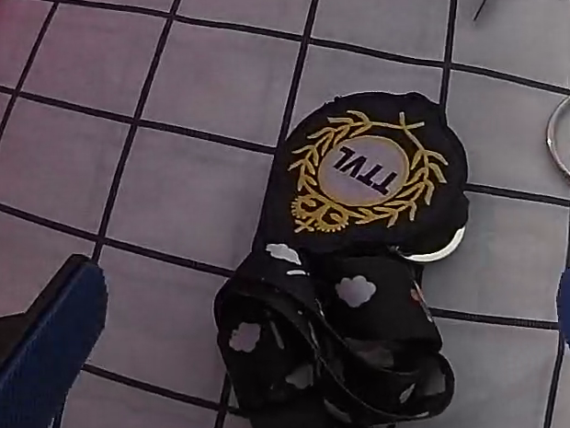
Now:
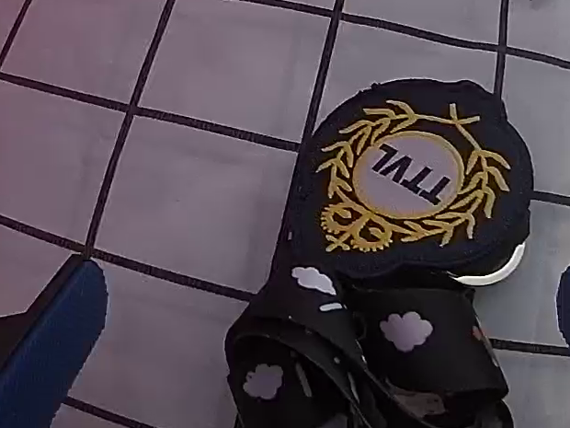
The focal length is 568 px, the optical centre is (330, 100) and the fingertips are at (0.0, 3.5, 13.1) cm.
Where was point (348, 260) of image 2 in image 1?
[312, 239]
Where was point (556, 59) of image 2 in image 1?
[495, 72]
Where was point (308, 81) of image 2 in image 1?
[282, 96]
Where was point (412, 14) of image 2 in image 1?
[370, 37]
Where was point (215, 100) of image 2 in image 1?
[205, 113]
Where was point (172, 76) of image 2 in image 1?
[168, 94]
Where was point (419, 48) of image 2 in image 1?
[376, 66]
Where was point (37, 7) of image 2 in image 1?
[51, 36]
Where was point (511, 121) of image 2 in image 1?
[451, 126]
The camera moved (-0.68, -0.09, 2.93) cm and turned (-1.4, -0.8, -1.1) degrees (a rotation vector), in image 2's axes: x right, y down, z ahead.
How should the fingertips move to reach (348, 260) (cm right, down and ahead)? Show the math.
In image 1: (312, 239)
Lens distortion: small
Corrected for the turn = (312, 239) rotated by (1.4, 0.8, 1.1) degrees = (317, 224)
Parallax in y = 224 - 260 = -36 px
Pixels from centre = 224 - 100 = 124 px
Depth = (focal length * move down - pixels from centre * move ahead) / parallax = (568 * (-0.09) - 124 * 2.93) / (-36) = (-51.12 - 363.32) / (-36) = -414.44 / (-36) = 11.5 cm
Right of the camera = (x - centre x) * depth / focal length = (348 - 330) * 11.5 / 568 = 0.4 cm
Down from the camera = (y - centre y) * depth / focal length = (260 - 100) * 11.5 / 568 = 3.2 cm
From the fingertips = (right, down, depth) - fingertips = (0.4, 3.2, 11.5) - (0.0, 3.5, 13.1) = (0.4, -0.3, -1.6) cm
Between the fingers? yes
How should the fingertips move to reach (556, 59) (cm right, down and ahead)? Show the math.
In image 1: (495, 72)
Lens distortion: too large to triangulate
Depth by eye ≈ 15.2 cm
Right of the camera ≈ 6.4 cm
Down from the camera ≈ -1.2 cm
From the fingertips = (right, down, depth) - fingertips = (6.4, -1.2, 15.2) - (0.0, 3.5, 13.1) = (6.4, -4.7, 2.1) cm
Between the fingers? no
